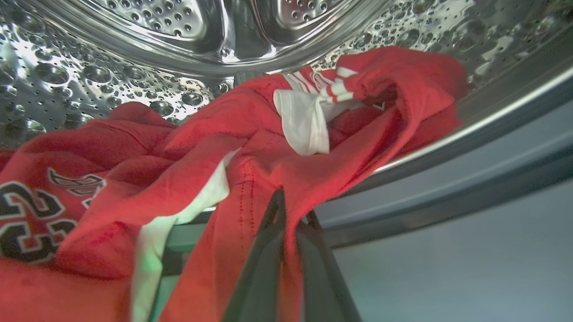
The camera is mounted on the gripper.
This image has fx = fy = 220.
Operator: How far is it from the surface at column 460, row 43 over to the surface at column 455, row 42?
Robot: 0.6 centimetres.
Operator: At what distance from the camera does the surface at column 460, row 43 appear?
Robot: 23.8 centimetres.
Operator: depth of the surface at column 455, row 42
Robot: 24.3 centimetres.
